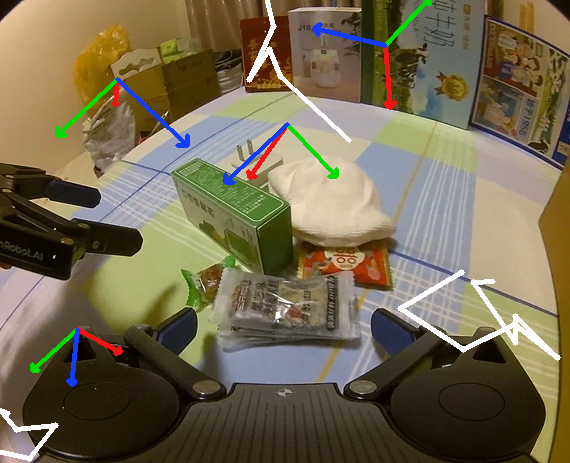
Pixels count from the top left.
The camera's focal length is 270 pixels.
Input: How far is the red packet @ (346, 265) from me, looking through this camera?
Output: 17.9 cm.
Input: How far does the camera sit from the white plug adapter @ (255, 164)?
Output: 24.7 cm.
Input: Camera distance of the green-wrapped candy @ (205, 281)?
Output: 17.9 cm.
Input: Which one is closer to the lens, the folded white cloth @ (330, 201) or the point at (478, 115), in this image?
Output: The folded white cloth @ (330, 201).
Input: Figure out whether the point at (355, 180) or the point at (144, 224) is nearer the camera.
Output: The point at (355, 180).
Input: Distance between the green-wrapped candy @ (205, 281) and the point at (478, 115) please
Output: 50.3 cm.
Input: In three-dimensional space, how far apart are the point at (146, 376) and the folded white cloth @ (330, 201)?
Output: 16.2 cm.
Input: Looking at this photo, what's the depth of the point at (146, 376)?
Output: 5.6 cm.
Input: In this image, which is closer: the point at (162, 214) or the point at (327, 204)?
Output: The point at (327, 204).
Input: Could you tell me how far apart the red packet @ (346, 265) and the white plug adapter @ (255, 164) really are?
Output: 13.4 cm.
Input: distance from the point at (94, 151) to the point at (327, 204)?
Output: 108.4 cm.
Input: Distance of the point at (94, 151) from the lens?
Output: 83.4 cm.
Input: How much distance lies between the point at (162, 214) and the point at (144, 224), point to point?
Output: 2.2 cm.
